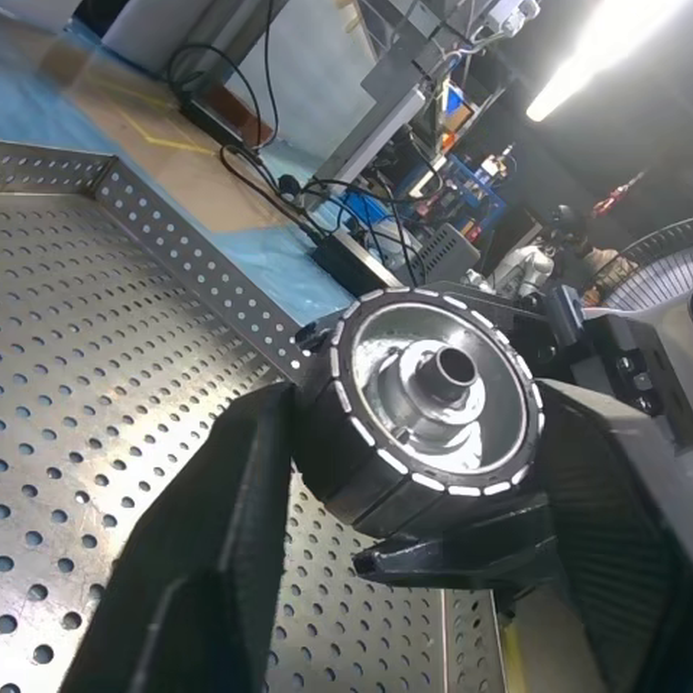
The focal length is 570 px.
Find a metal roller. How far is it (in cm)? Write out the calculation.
Position in the image: (423, 407)
Endpoints: (327, 334), (490, 497)
Size in pixels = √((490 − 327)² + (497 − 334)²) = 231 px
Actual size ≈ 3.7 cm
Depth = focal length × actual size ÷ size in pixels = 570 × 3.7 ÷ 231 = 9.1 cm
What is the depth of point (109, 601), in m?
0.063
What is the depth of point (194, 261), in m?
0.461
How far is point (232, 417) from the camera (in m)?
0.088
